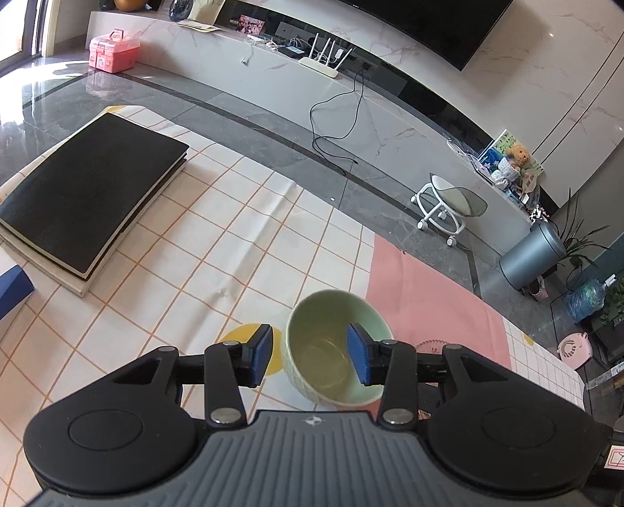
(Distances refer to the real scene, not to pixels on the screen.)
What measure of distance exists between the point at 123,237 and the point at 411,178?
141.9 centimetres

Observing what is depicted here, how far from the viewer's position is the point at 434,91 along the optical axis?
4.218ft

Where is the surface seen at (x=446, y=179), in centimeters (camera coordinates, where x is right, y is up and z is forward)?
(68.8, 38.2, 136.5)

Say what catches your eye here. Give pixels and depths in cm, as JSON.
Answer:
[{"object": "checked tablecloth", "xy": [217, 249], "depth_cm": 27.7}]

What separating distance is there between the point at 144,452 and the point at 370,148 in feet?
4.85

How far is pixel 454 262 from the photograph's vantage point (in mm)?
1234

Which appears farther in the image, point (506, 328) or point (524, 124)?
point (524, 124)

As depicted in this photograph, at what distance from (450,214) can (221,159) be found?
1356 millimetres

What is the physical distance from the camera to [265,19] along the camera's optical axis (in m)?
1.20

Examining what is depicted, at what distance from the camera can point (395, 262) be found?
1.261 ft

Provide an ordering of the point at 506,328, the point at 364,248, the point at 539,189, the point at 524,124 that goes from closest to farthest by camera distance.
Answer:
the point at 364,248 < the point at 506,328 < the point at 524,124 < the point at 539,189

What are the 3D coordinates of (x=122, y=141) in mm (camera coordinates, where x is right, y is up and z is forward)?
(-220, 131, 271)

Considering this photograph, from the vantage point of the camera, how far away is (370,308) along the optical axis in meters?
0.24

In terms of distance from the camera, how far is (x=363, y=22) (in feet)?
3.69

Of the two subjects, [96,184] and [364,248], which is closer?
[96,184]

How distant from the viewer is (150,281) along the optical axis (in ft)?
0.74

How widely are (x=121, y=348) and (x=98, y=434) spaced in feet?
0.58

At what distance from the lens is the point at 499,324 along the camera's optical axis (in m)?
0.42
